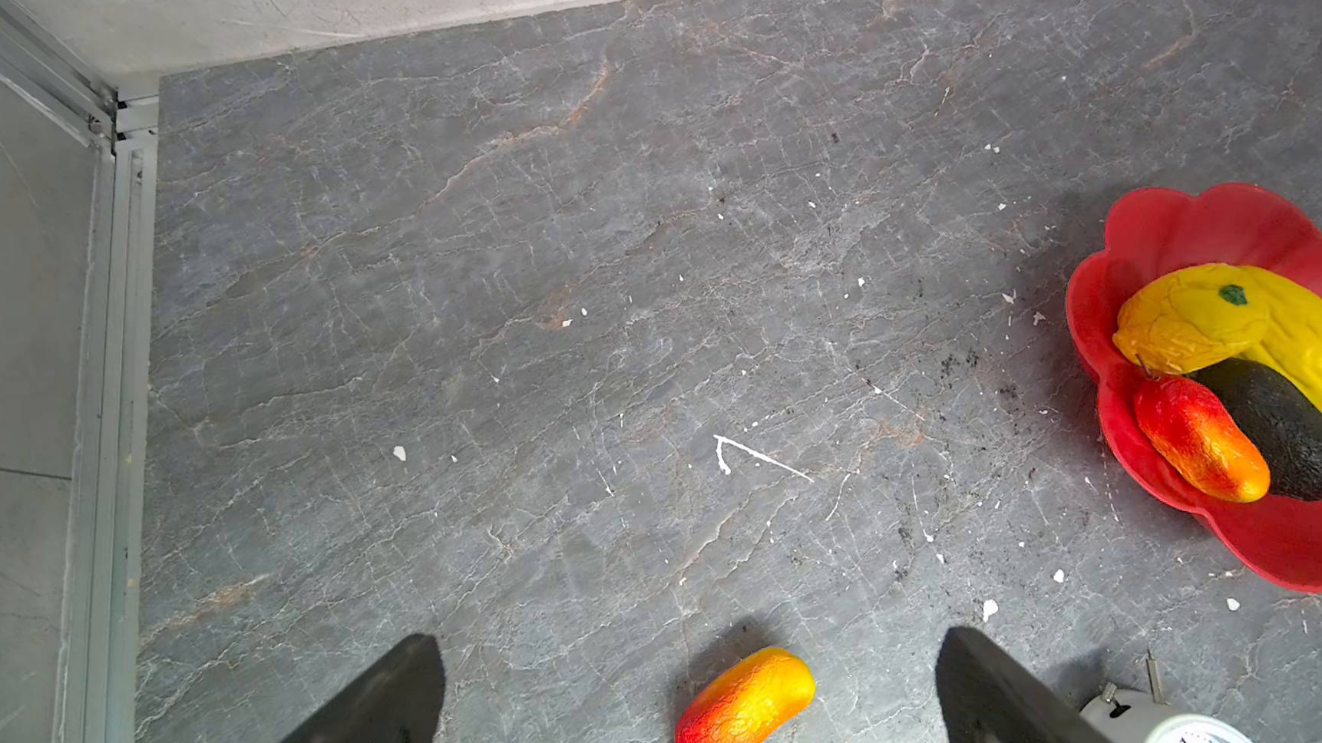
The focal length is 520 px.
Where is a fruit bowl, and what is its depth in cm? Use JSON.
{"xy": [1304, 543], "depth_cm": 31.2}
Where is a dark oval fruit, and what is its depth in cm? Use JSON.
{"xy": [1300, 440], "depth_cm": 31.9}
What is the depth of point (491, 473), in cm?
32.9
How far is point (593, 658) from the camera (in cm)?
30.0
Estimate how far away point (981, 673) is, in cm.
8.4
